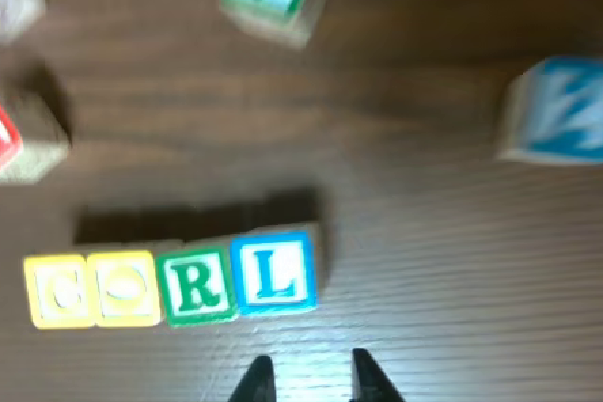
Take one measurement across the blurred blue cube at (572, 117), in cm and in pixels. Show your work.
Real size ≈ 3.3 cm
Opposite edges: (568, 163), (579, 58)
Apparent size = √((579 − 568)² + (163 − 58)²) = 106 px
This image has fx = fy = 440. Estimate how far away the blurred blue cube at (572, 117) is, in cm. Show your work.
Depth = focal length × real size / apparent size = 440 × 3.3 / 106 = 13.7 cm
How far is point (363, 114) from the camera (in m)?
0.181
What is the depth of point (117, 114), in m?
0.200
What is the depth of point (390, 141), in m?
0.180
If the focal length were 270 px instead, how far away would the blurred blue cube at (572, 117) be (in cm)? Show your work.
Depth = focal length × real size / apparent size = 270 × 3.3 / 106 = 8.4 cm
